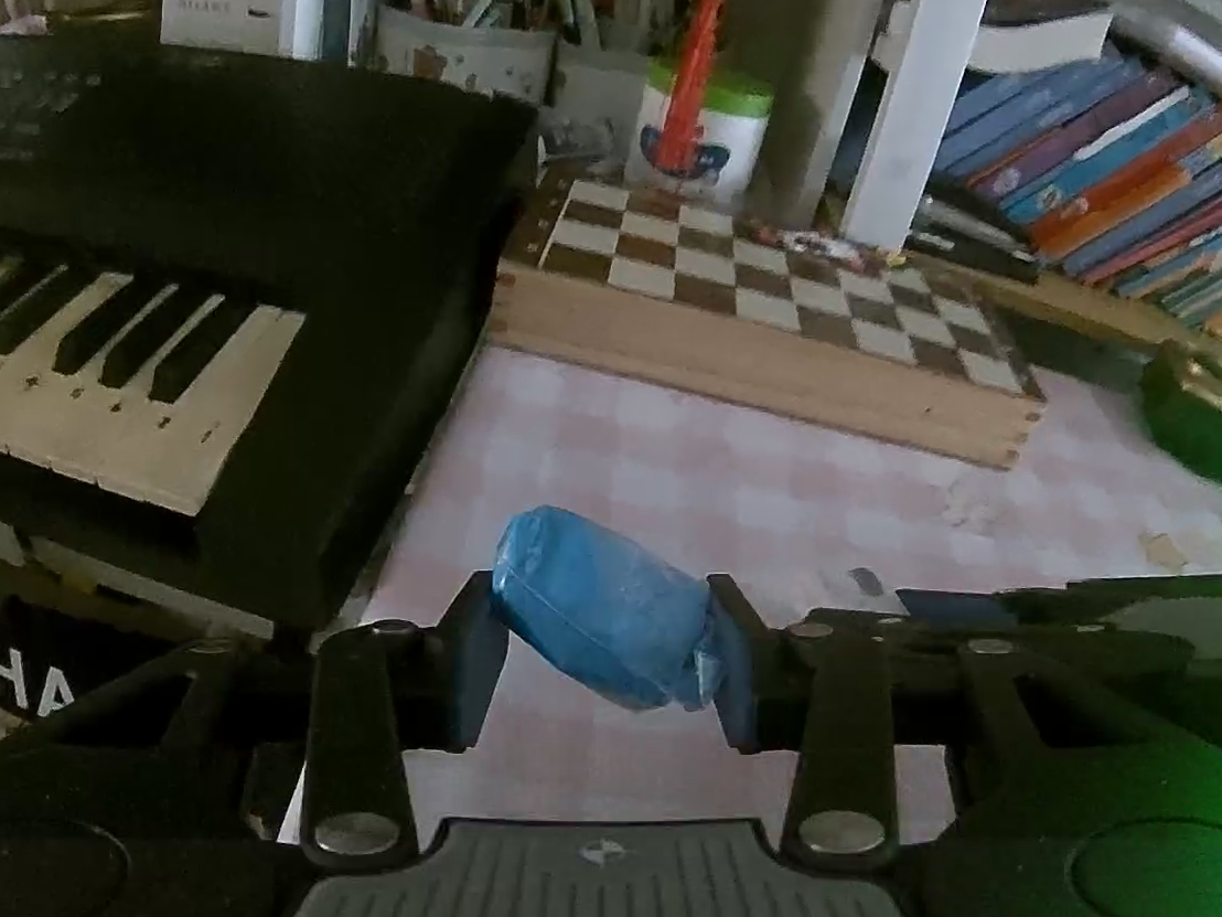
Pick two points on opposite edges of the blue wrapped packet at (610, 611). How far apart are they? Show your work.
Physical size ≈ 2.6 cm
Opposite edges: (571, 678), (647, 549)
Size in the image = √((647 − 571)² + (678 − 549)²) = 150 px
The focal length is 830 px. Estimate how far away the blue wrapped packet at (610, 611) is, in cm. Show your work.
Depth = focal length × physical size / size in the image = 830 × 2.6 / 150 = 14.4 cm
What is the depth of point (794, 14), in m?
0.66
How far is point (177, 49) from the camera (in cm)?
49.5
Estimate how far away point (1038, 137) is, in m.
0.53
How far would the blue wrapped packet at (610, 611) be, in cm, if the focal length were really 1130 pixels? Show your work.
Depth = focal length × physical size / size in the image = 1130 × 2.6 / 150 = 19.6 cm
